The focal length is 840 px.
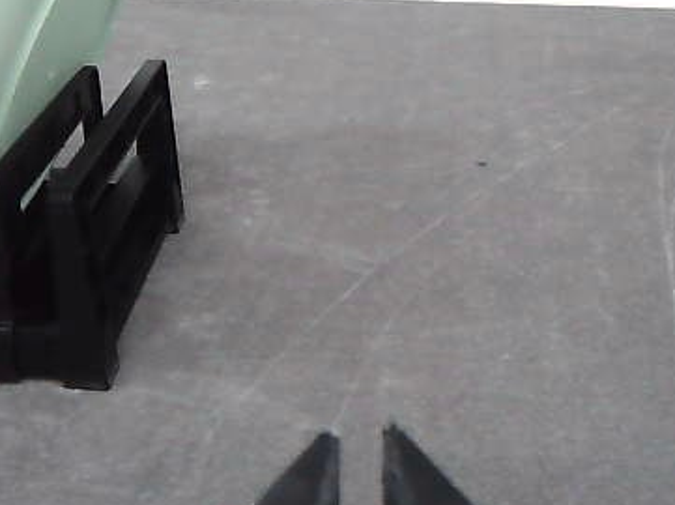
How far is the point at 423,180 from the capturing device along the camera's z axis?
439mm

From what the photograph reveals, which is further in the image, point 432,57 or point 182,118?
point 432,57

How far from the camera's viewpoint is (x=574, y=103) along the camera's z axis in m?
0.526

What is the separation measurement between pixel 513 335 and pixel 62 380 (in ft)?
0.559

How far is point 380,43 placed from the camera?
2.000 feet

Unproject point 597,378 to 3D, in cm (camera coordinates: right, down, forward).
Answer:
(9.6, 4.7, 31.1)

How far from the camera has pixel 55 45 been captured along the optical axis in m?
0.285

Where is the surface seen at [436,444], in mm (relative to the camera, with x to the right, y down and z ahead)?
(33, 64, 283)

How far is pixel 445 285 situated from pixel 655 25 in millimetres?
406

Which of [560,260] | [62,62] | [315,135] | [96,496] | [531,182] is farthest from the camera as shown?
[315,135]

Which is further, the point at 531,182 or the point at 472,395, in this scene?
the point at 531,182

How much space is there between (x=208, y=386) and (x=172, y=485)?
47mm

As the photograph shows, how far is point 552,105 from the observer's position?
0.522 meters

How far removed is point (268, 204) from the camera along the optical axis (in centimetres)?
41.7

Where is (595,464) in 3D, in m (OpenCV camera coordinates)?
(0.085, 0.070, 0.276)

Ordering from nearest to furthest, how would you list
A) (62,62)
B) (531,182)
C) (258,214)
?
(62,62) → (258,214) → (531,182)

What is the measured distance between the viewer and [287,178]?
439 mm

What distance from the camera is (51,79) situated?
298 millimetres

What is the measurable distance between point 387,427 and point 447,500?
0.192m

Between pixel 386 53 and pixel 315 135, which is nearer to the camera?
pixel 315 135

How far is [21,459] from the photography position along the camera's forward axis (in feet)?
0.908

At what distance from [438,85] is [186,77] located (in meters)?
0.163

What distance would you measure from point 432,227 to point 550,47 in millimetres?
273
